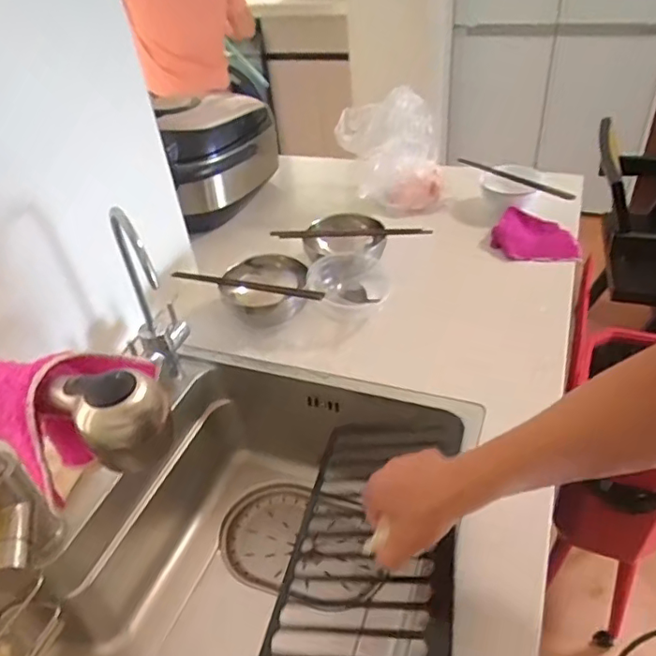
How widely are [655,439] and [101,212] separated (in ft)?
2.859

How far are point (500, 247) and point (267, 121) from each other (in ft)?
1.722

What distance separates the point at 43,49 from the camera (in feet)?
2.522

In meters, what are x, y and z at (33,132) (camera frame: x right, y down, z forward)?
(-0.453, -0.301, 0.868)

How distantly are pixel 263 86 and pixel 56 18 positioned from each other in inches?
69.99

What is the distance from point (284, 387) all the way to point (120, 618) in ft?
1.153

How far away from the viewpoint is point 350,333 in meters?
0.843

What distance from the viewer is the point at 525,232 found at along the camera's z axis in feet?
3.015

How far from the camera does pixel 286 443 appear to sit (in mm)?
846

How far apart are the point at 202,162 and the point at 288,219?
0.255 meters

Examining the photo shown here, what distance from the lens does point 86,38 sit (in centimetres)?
73.7

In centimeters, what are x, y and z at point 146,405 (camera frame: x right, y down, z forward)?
(-10.9, 4.7, 34.1)

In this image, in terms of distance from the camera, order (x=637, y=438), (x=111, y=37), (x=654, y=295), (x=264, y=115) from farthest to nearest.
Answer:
(x=654, y=295), (x=264, y=115), (x=111, y=37), (x=637, y=438)

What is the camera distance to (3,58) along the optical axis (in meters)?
0.792

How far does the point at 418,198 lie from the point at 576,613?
99.5 cm

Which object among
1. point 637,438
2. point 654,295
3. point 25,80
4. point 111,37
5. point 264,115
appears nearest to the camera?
point 637,438

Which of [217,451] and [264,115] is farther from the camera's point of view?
[264,115]

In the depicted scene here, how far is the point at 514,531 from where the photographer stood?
1.774 feet

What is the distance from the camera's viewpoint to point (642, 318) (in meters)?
1.704

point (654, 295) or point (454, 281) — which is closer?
point (454, 281)

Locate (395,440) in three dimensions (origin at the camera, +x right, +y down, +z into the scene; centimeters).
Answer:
(8.3, 13.7, 68.6)

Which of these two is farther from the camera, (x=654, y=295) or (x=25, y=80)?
(x=654, y=295)

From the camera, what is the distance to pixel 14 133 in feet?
2.852
